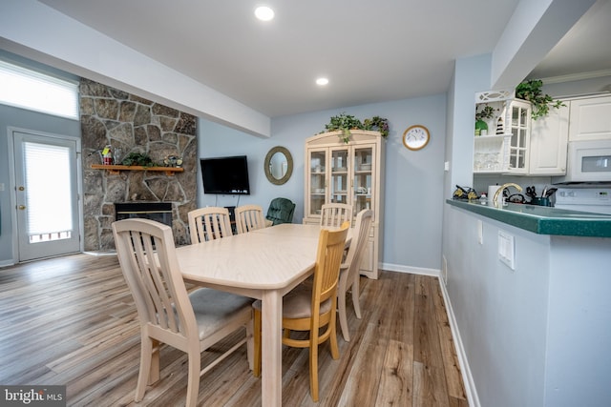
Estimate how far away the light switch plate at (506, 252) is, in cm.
92.7
